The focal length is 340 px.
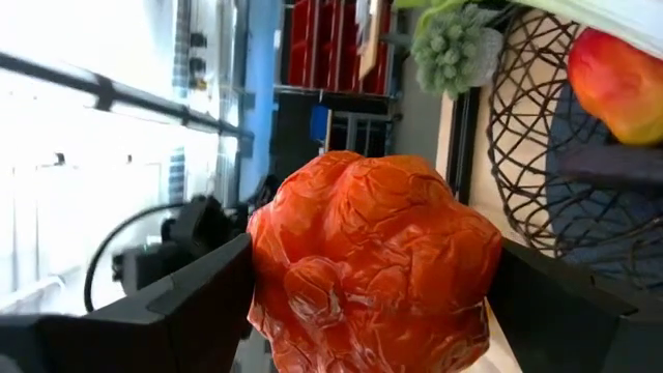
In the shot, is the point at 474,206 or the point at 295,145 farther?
the point at 295,145

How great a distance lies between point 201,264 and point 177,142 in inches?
174.17

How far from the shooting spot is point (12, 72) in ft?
4.309

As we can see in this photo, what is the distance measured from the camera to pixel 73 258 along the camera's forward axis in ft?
9.161

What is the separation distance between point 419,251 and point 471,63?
518 mm

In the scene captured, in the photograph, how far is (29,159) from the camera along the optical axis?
7.614ft

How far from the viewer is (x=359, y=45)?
284.3 centimetres

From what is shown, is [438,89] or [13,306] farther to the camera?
[13,306]

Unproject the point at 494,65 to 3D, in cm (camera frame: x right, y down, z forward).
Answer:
(25.8, -19.6, 53.0)

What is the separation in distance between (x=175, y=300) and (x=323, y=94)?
446.5 cm

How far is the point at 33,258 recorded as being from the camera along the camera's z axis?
2.421m

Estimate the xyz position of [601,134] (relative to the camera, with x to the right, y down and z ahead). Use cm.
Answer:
(26.0, -5.3, 32.1)

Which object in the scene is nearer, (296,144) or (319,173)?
(319,173)

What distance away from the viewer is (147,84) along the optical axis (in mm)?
3508

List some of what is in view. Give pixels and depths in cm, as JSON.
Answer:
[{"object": "lumpy red-orange toy tomato", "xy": [370, 263], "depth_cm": 8.1}]

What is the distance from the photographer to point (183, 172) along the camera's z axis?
162.48 inches

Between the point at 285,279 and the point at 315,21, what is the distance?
14.861 ft

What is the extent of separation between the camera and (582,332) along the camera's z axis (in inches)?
2.54
